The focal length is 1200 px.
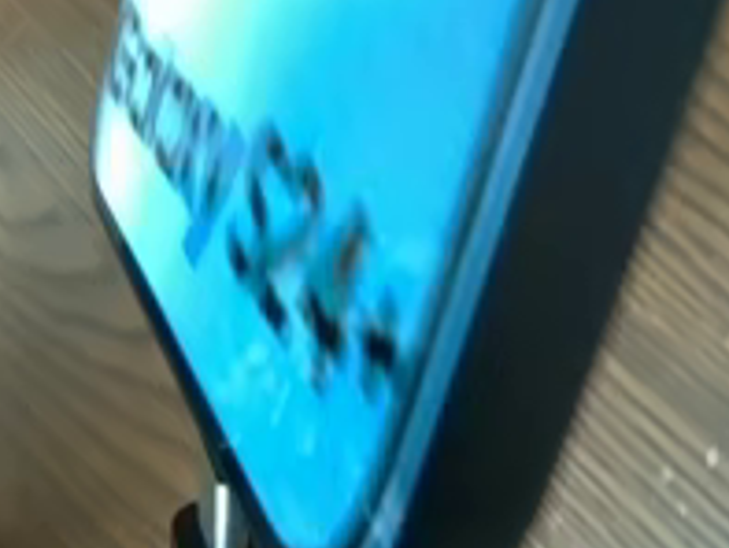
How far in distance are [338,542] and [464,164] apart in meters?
0.017

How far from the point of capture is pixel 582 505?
0.841 ft

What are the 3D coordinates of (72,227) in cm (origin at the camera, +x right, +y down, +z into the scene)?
(-9.1, -1.4, 36.7)

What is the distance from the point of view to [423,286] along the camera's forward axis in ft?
0.165

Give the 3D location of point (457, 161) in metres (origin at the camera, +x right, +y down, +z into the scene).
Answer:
(0.004, -0.005, 0.050)

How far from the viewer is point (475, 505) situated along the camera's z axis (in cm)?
5.1

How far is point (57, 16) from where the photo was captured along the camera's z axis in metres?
0.371

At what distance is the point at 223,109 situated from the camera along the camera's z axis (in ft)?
0.252

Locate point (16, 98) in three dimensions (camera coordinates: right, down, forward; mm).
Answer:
(-115, -58, 386)

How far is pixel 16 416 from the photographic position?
0.388 m

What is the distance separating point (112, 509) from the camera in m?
0.356

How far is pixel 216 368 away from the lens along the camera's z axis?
0.069 metres

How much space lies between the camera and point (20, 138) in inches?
15.15
